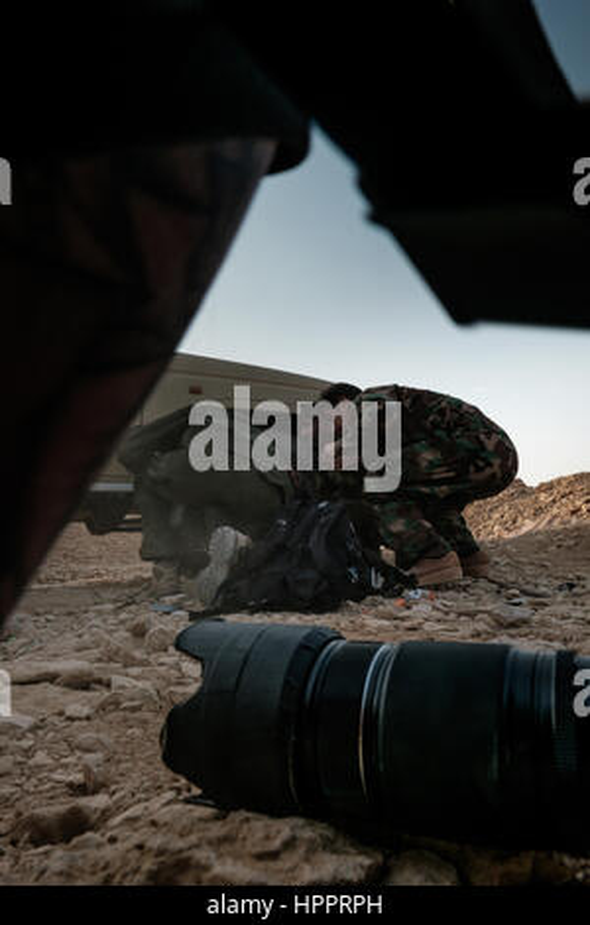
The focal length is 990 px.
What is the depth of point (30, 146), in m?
1.13
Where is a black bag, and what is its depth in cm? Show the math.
Position in the image: (309, 563)
Opposite edges: (191, 615), (376, 546)
Size in pixels = √((376 − 191)² + (615 − 546)²) = 197 px
Actual size ≈ 58.0 cm
Depth = focal length × actual size / size in pixels = 990 × 58.0 / 197 = 291.5 cm
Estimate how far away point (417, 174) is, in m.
1.22
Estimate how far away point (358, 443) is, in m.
3.30
